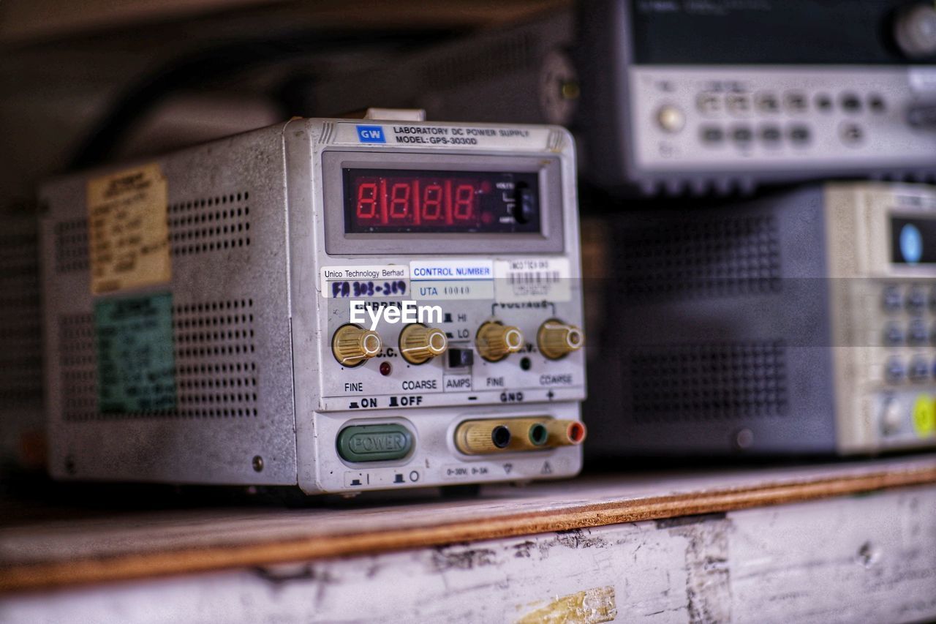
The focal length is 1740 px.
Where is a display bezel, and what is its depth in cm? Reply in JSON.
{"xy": [441, 239], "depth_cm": 76.2}
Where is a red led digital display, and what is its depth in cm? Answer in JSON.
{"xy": [440, 200], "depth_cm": 76.4}
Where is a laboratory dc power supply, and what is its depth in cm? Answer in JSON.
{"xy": [321, 309], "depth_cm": 73.1}
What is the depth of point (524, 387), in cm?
77.4
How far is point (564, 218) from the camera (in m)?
0.793
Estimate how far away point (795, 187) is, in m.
0.900
